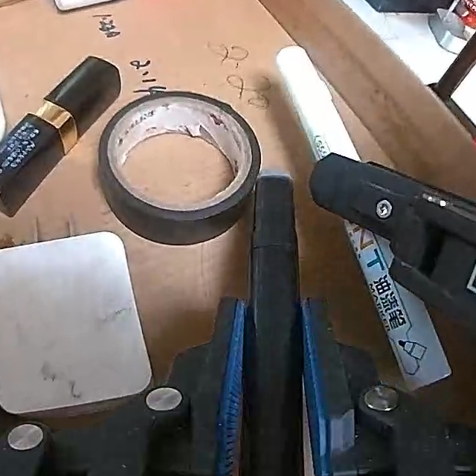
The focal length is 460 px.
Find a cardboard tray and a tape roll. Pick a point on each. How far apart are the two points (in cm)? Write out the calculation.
Cardboard tray: pixel (208, 33), depth ≈ 23.0 cm
Tape roll: pixel (166, 113), depth ≈ 17.6 cm
Gap in the image plane ≈ 5.3 cm
Depth gap = 23.0 − 17.6 = 5.4 cm
Distance = √(gap in the image plane² + depth gap²) = √(5.3² + 5.4²) = 7.6 cm
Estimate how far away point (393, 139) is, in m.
0.21
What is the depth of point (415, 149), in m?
0.20
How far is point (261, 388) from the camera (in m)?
0.10
